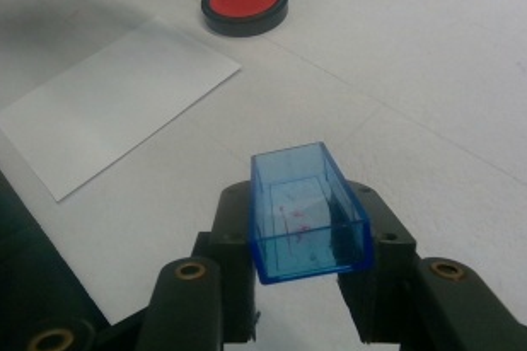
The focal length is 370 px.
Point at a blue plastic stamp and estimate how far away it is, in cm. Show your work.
Pixel: (309, 239)
Edges: (252, 219), (358, 203)
Apparent size = √((358 - 252)² + (219 - 203)²) = 107 px
True size ≈ 2.4 cm
Depth = focal length · true size / apparent size = 370 · 2.4 / 107 = 8.3 cm
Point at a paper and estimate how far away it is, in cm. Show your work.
Pixel: (75, 125)
Edges: (26, 158), (192, 41)
Apparent size = √((192 - 26)² + (158 - 41)²) = 203 px
True size ≈ 14.4 cm
Depth = focal length · true size / apparent size = 370 · 14.4 / 203 = 26.2 cm
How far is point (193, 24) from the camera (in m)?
0.297
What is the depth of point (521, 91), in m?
0.231
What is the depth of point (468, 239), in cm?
18.3
